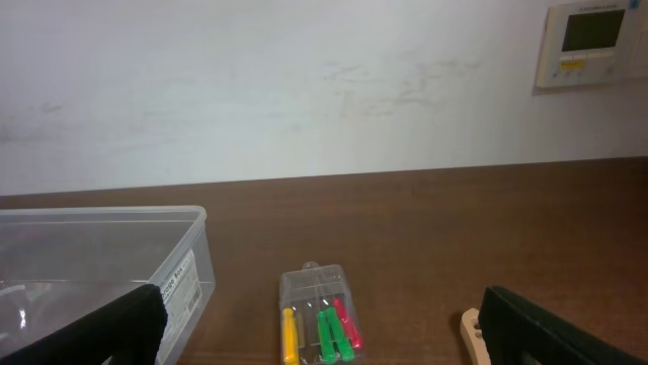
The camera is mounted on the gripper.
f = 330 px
Next: depth of the spot at column 491, row 146 minus depth of the spot at column 572, row 345. [centimetres] Depth-wise, the spot at column 491, row 146 exceeds the spot at column 572, row 345 by 53.0 centimeters.
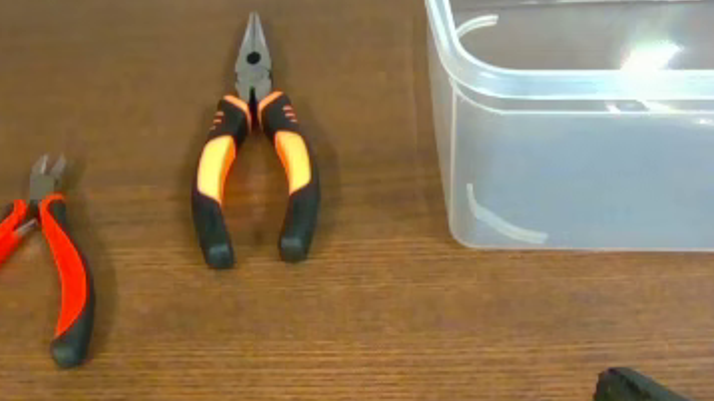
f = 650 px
Next: depth of the spot at column 106, row 326 minus depth of the spot at column 653, row 110. [centimetres] Depth-wise, the spot at column 106, row 326 exceeds the spot at column 653, row 110 by 5.3 centimeters.
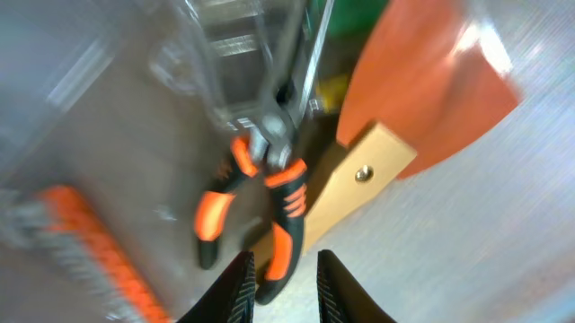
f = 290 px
Next: depth of the spot at column 347, row 209 minus depth of the spot at column 289, row 106. [centimetres] Depth-wise, the spot at column 347, row 209 exceeds the spot at column 289, row 106 by 3.9 centimeters.
